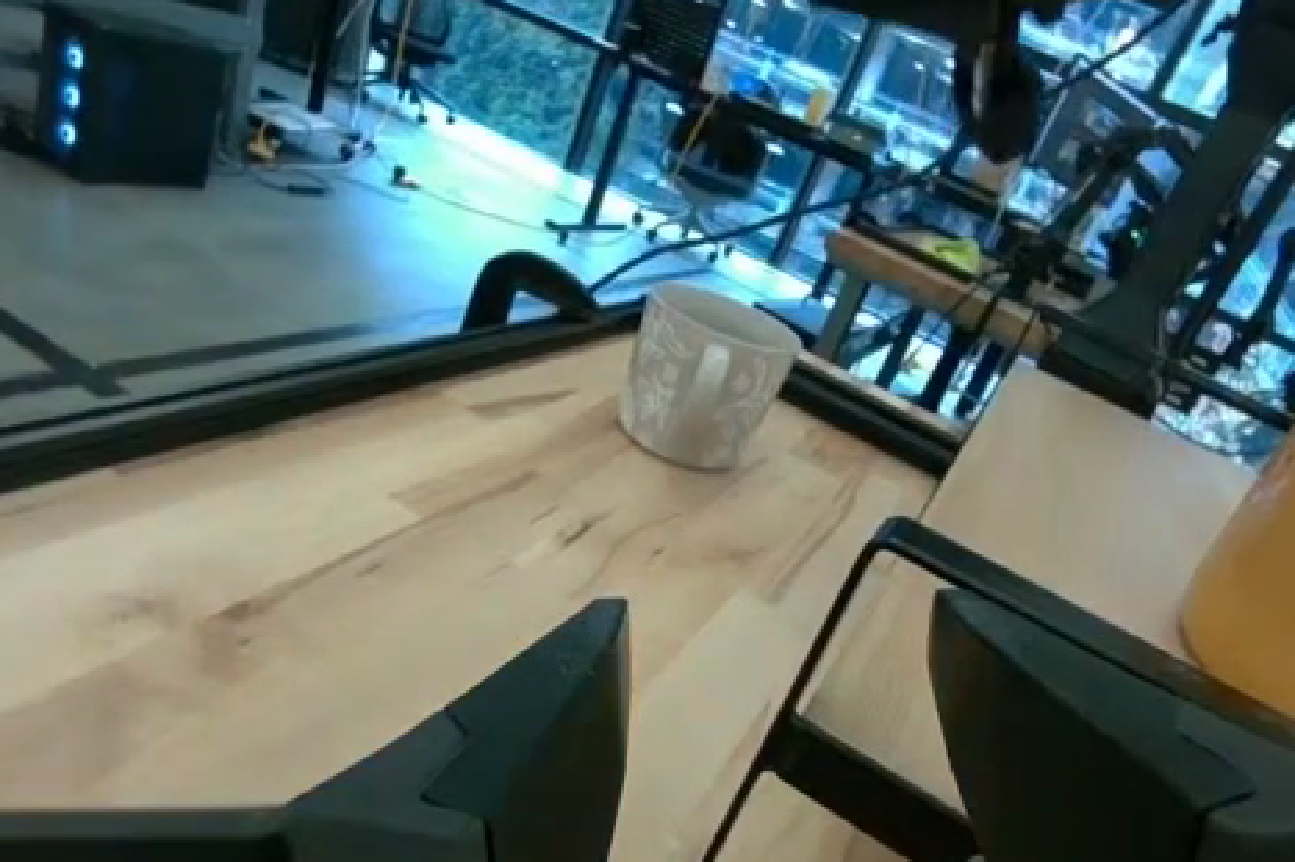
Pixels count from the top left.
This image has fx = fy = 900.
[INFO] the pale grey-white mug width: 0.093 meters
